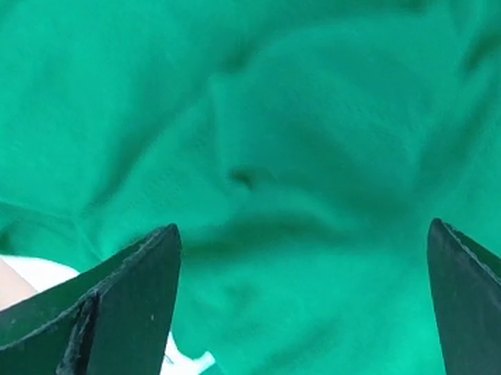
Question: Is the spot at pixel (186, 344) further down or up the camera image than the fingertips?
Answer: down

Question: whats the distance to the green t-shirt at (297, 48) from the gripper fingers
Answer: 5.6 cm

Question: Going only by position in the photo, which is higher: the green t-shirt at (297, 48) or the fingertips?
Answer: the green t-shirt at (297, 48)

